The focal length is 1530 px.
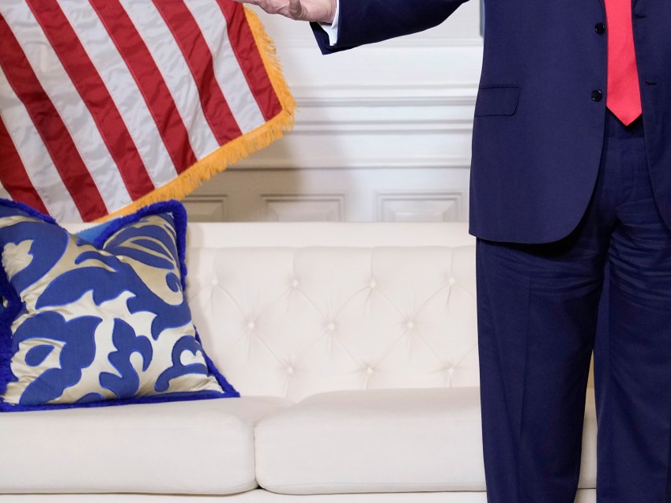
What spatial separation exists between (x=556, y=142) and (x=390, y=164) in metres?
2.23

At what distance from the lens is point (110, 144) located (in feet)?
12.6

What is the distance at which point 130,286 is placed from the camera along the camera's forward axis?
3.27 meters

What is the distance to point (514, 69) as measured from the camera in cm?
242

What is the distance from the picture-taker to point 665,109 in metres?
2.37

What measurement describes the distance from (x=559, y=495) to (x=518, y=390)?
7.6 inches

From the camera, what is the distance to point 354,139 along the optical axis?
15.1 feet

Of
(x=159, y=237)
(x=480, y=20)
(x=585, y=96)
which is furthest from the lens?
(x=480, y=20)

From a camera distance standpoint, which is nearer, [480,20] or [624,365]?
[624,365]

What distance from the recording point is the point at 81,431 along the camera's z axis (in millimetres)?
3032

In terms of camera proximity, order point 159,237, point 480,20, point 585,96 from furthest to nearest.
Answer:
point 480,20
point 159,237
point 585,96

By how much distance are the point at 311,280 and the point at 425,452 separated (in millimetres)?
683

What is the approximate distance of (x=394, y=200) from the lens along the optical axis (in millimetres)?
4628

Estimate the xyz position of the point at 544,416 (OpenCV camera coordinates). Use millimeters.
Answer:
(343, 273, 2513)

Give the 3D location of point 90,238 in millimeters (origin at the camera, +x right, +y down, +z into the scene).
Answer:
(-530, -32, 3478)

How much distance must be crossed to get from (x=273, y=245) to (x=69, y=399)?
0.64 metres

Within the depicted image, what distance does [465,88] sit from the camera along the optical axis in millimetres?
4533

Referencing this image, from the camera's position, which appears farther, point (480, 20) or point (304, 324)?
point (480, 20)

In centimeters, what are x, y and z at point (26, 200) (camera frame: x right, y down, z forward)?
(-74, -13, 385)

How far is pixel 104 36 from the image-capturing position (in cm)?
382

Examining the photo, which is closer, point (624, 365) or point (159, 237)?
point (624, 365)

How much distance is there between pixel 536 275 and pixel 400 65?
2.24 meters

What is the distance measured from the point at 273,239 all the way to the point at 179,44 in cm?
57
